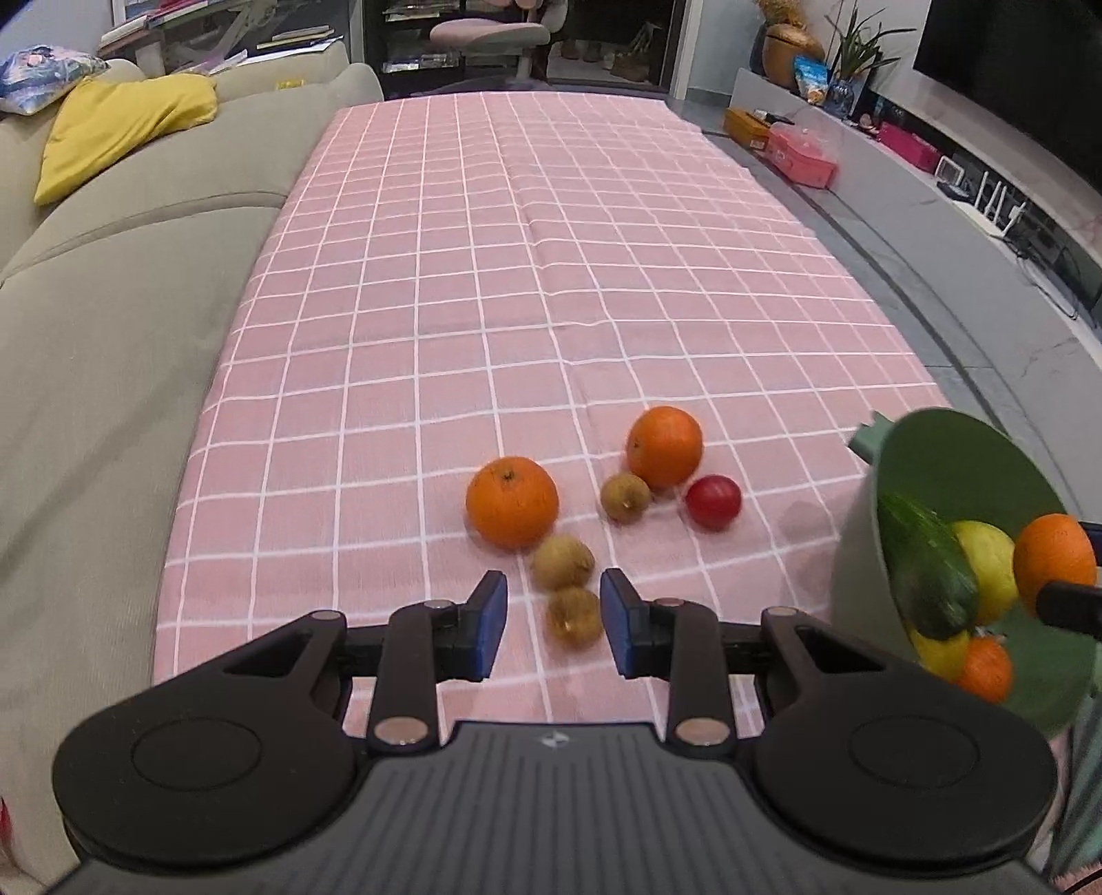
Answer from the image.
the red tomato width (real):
31 mm
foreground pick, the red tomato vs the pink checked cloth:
The red tomato
